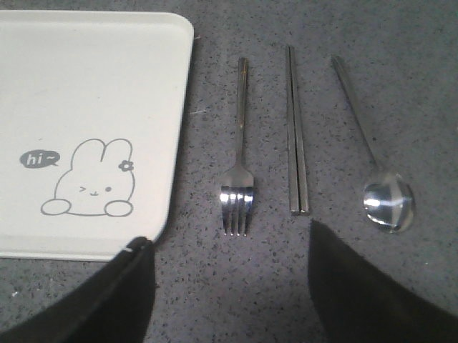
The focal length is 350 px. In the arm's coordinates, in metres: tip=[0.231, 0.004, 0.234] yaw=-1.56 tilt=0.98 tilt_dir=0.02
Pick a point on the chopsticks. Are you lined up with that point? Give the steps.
Chopsticks: at (295, 136)
Spot straight below the gripper: (239, 332)
Gap right in the image ≈ 0.052 m
Gap up in the image ≈ 0.147 m
Image right, in the arm's axes = (cos(yaw), sin(yaw)) = (cos(-1.56), sin(-1.56)) = (0.011, -1.000)
Image up, in the arm's axes = (-sin(yaw), cos(yaw)) = (1.000, 0.011)
Move = gap right · image right + gap up · image up = 0.052 · (0.011, -1.000) + 0.147 · (1.000, 0.011) = (0.148, -0.050) m
Target = tip + move = (0.231, 0.004) + (0.148, -0.050) = (0.379, -0.046) m
Distance to move = √(0.148² + (-0.050)²) = 0.156 m
Lined up (within 0.02 m)? 0.156 ≥ 0.02, so no
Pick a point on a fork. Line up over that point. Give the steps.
Fork: at (240, 143)
Spot straight below the gripper: (239, 332)
Gap right in the image ≈ 0.005 m
Gap up in the image ≈ 0.141 m
Image right, in the arm's axes = (cos(yaw), sin(yaw)) = (cos(-1.56), sin(-1.56)) = (0.011, -1.000)
Image up, in the arm's axes = (-sin(yaw), cos(yaw)) = (1.000, 0.011)
Move = gap right · image right + gap up · image up = 0.005 · (0.011, -1.000) + 0.141 · (1.000, 0.011) = (0.141, -0.003) m
Target = tip + move = (0.231, 0.004) + (0.141, -0.003) = (0.372, 0.001) m
Distance to move = √(0.141² + (-0.003)²) = 0.141 m
Already lined up (within 0.02 m)? 0.141 ≥ 0.02, so no
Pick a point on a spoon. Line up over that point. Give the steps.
Spoon: at (386, 200)
Spot straight below the gripper: (239, 332)
Gap right in the image ≈ 0.110 m
Gap up in the image ≈ 0.088 m
Image right, in the arm's axes = (cos(yaw), sin(yaw)) = (cos(-1.56), sin(-1.56)) = (0.011, -1.000)
Image up, in the arm's axes = (-sin(yaw), cos(yaw)) = (1.000, 0.011)
Move = gap right · image right + gap up · image up = 0.110 · (0.011, -1.000) + 0.088 · (1.000, 0.011) = (0.089, -0.109) m
Target = tip + move = (0.231, 0.004) + (0.089, -0.109) = (0.320, -0.105) m
Distance to move = √(0.089² + (-0.109)²) = 0.141 m
Already lined up (within 0.02 m)? 0.141 ≥ 0.02, so no
